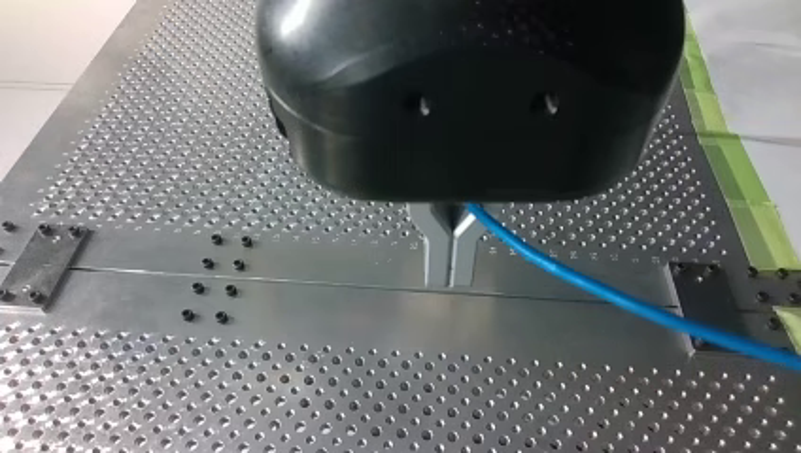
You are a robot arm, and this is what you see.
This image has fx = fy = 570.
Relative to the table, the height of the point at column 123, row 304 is 0.0 centimetres.
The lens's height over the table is 43.9 centimetres.
